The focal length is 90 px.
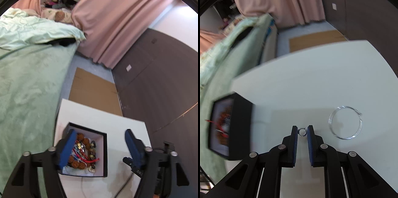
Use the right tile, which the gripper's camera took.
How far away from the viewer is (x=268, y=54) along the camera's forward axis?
0.664 meters

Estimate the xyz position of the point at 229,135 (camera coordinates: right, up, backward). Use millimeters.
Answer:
(-113, -56, -114)

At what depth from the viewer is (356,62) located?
0.164m

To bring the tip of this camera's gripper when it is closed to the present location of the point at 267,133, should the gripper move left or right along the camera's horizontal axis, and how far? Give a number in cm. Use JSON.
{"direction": "left", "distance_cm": 6.3}

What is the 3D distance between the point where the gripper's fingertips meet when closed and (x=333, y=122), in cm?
5.0

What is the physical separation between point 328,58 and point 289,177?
0.243m

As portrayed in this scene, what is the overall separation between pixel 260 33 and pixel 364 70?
0.775m

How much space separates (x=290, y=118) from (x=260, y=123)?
63 millimetres

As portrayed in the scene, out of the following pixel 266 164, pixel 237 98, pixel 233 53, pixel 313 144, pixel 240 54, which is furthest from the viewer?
pixel 233 53

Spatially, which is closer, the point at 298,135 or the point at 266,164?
the point at 266,164

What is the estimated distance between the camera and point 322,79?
0.171 m

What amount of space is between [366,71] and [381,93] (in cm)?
5.5

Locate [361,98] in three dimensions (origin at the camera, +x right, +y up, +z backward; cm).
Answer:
(10.5, 0.2, -13.5)

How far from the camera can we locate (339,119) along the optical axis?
13.4cm

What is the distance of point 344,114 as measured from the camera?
13.5 centimetres

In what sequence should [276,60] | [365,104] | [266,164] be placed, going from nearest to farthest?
[266,164] < [365,104] < [276,60]

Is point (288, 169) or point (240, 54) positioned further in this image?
point (240, 54)

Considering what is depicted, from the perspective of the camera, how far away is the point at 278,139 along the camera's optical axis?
0.485 ft

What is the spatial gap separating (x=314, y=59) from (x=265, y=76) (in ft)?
0.407

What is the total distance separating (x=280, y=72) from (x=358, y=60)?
18.1 centimetres

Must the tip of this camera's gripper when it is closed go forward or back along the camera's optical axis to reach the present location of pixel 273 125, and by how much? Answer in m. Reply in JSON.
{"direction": "forward", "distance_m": 0.035}

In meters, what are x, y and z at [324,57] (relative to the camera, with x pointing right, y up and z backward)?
(0.058, 0.096, -0.193)

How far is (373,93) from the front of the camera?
130 mm

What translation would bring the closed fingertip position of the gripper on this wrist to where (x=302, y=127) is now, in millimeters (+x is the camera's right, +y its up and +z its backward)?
(1, 0, -19)

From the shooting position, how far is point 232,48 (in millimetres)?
467

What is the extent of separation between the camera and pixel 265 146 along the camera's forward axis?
14.8cm

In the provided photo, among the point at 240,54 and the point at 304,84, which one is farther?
the point at 240,54
